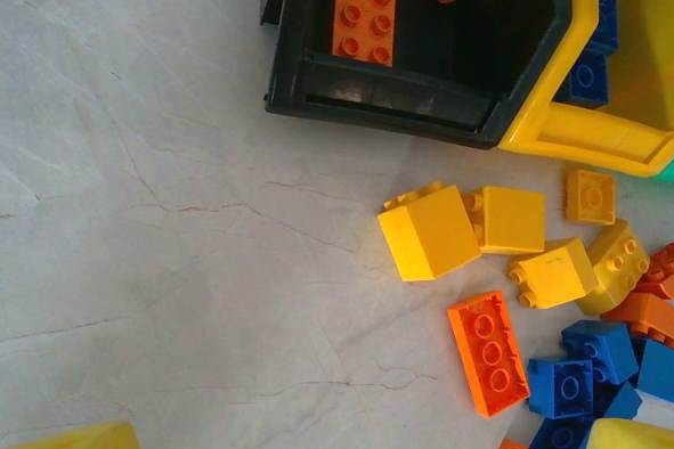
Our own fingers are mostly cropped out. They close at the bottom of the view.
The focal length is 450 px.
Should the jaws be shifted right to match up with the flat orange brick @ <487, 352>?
Yes
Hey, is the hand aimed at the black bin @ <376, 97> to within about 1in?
No
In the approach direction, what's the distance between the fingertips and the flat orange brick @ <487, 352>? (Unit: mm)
About 138mm along the axis.
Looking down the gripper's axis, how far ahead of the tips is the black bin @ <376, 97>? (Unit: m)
0.147m along the approach axis.
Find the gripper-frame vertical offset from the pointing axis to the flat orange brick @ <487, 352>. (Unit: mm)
The gripper should go 77mm down.
